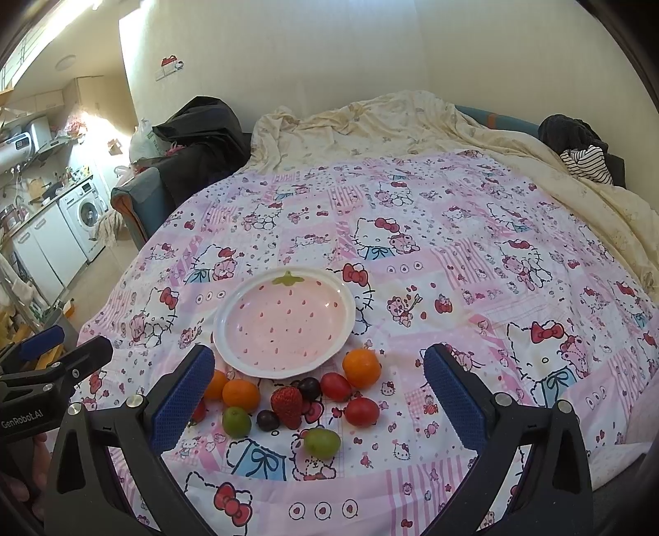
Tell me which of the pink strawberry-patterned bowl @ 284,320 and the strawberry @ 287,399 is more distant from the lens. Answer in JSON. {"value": "pink strawberry-patterned bowl"}
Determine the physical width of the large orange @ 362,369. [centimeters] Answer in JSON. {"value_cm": 3.8}
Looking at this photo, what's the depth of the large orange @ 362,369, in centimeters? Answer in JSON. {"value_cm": 25.1}
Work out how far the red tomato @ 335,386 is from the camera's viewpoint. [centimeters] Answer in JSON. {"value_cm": 25.2}
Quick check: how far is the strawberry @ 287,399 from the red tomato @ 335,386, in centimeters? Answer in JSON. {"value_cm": 5.2}
